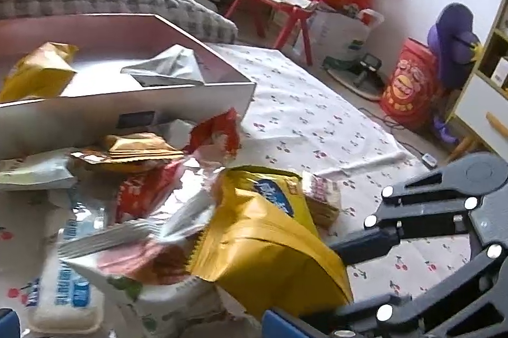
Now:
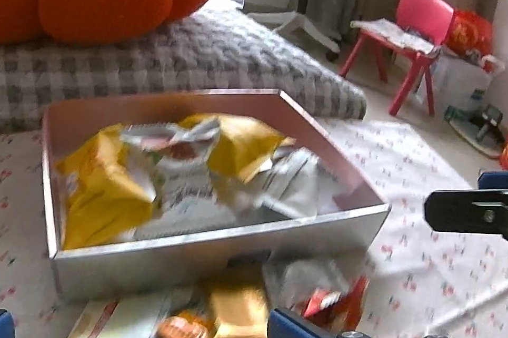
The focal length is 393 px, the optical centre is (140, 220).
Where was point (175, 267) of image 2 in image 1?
[74, 122]
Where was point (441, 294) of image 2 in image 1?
[315, 157]
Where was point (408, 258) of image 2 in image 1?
[280, 131]
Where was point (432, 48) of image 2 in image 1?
[309, 3]
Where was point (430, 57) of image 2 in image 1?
[307, 11]
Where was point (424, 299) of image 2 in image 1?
[298, 159]
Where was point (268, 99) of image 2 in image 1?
[145, 19]
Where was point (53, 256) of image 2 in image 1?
out of view
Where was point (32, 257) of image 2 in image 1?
out of view
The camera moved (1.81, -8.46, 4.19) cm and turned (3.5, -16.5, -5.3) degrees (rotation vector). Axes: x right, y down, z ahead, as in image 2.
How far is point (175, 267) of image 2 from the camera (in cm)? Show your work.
Same point in image 1: (74, 122)
Lens distortion: small
With the camera's turn undone = (74, 122) rotated by (-3.5, 16.5, 5.3) degrees = (196, 147)
Disparity in y = 147 - 267 = -120 px
Pixels from centre = 147 - 220 = -73 px
Depth = (focal length · move down - pixels from centre · move ahead) / disparity = (393 · (-8.46) - (-73) · 4.19) / (-120) = (-3324.78 - (-305.87)) / (-120) = -3018.91 / (-120) = 25.2 cm
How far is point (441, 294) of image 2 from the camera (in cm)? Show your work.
Same point in image 1: (315, 157)
Lens distortion: too large to triangulate
Depth ≈ 25.6 cm
